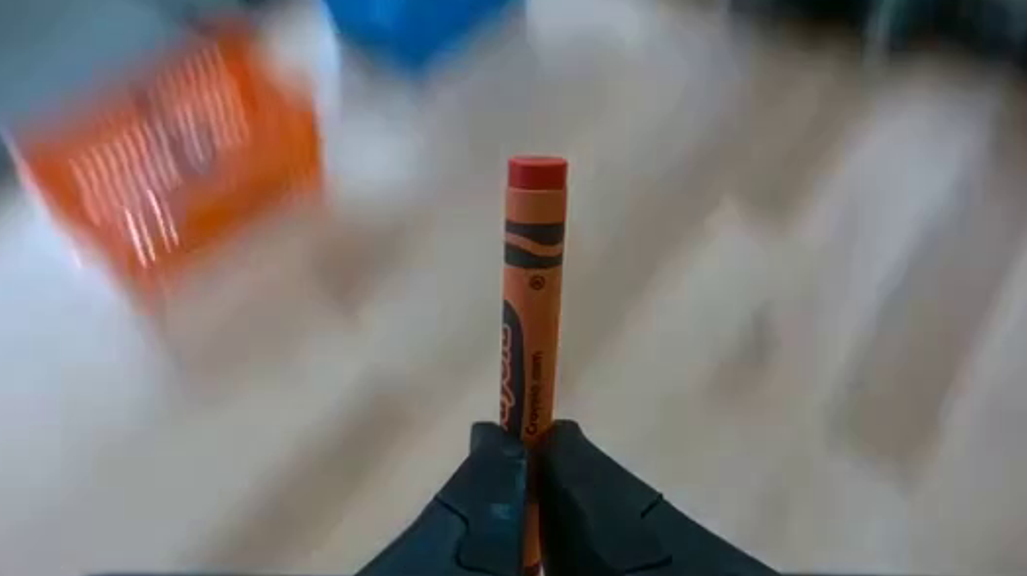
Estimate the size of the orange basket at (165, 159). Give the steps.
Real size ~ 15.2 cm
Edge pixels: (71, 233), (295, 71)
Apparent size = sqrt((295 - 71)**2 + (233 - 71)**2) = 276 px
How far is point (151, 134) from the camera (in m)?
0.400
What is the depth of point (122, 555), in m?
0.263
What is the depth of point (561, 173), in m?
0.085
